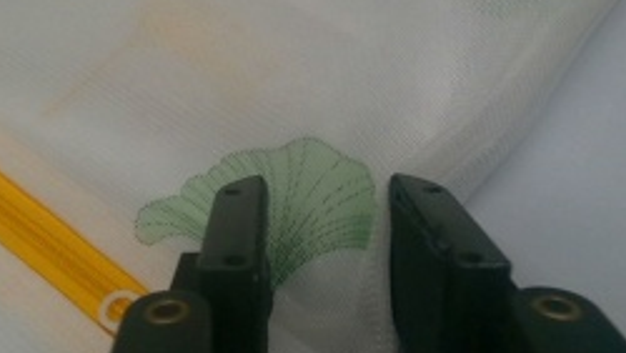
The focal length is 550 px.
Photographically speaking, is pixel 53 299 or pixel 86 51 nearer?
pixel 53 299

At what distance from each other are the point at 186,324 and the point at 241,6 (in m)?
0.12

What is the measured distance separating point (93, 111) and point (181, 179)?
34mm

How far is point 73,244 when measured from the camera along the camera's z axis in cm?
11.4

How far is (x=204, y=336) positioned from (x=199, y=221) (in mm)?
61

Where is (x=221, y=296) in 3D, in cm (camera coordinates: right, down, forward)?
(-1.2, 1.6, 7.1)

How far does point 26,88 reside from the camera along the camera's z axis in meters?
0.14

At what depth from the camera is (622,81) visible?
0.16 meters

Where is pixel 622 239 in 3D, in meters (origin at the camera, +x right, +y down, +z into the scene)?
(0.076, 0.015, 0.138)

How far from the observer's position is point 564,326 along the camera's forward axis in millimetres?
64

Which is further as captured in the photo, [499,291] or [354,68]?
[354,68]

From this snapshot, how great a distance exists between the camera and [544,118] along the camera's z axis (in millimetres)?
142

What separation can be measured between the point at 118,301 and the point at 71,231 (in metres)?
0.02

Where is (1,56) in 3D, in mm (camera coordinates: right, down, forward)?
(-91, -35, 153)

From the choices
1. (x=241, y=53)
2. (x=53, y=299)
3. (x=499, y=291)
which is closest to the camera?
(x=499, y=291)

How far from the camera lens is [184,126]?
136 mm

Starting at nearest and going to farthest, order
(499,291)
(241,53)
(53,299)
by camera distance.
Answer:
1. (499,291)
2. (53,299)
3. (241,53)

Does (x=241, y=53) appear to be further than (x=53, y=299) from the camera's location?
Yes

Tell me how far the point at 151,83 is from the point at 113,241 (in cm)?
4.9

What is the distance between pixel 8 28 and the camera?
0.16 meters

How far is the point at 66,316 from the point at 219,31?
0.09 metres

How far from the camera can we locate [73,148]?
13.1 cm

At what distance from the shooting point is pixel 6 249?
0.376 feet
